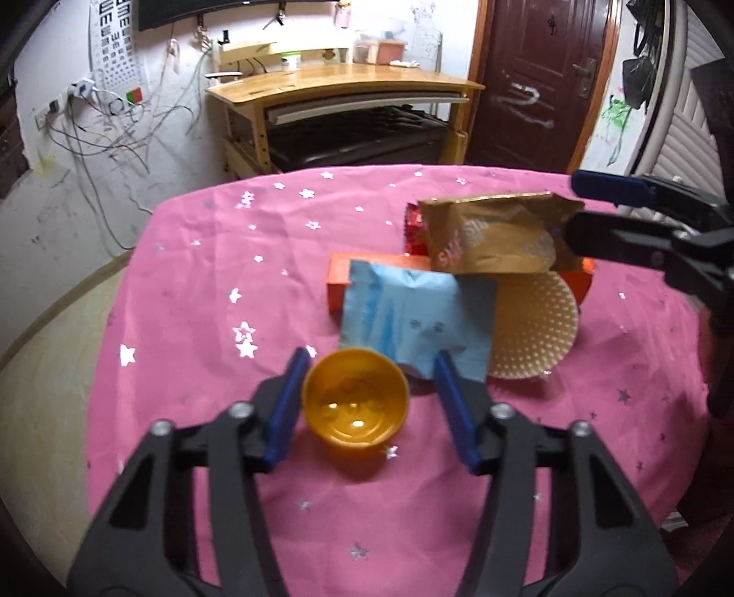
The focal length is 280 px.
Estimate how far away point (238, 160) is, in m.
1.003
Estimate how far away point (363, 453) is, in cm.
10.6
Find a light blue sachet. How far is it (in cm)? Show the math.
Position in the image: (401, 313)
Opposite edges: (343, 313), (492, 331)
Apparent size = √((492 - 343)² + (331 - 313)²) = 150 px
Real size ≈ 6.9 cm
Distance from the camera = focal length · real size / apparent size = 280 · 6.9 / 150 = 12.9 cm
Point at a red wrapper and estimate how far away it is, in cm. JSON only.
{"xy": [414, 227], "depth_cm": 15.7}
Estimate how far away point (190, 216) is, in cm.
20.6
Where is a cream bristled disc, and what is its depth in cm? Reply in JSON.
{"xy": [536, 312], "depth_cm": 11.8}
